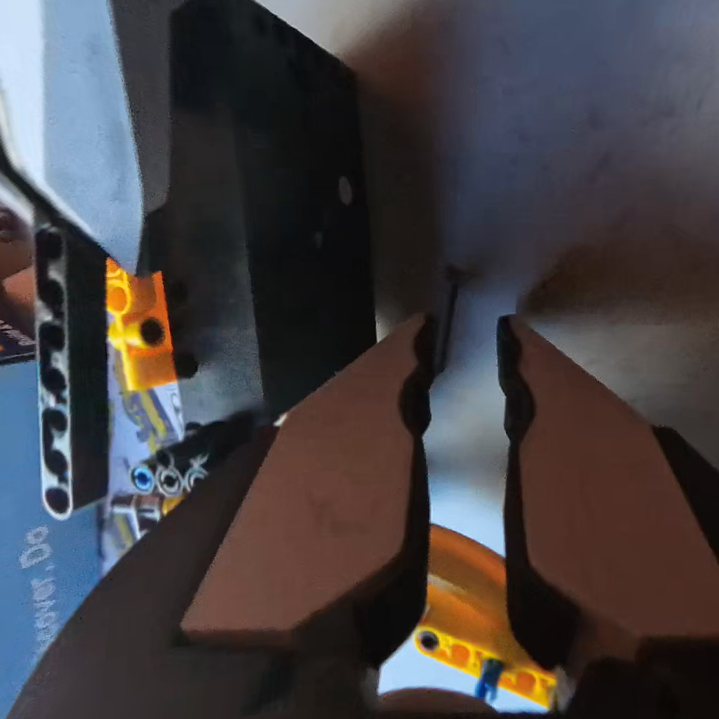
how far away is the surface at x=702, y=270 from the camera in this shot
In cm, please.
11.8 cm.
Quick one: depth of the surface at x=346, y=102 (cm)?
16.1 cm.
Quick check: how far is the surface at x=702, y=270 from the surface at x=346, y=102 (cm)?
10.6 cm.
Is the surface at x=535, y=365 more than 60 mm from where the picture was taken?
Yes.
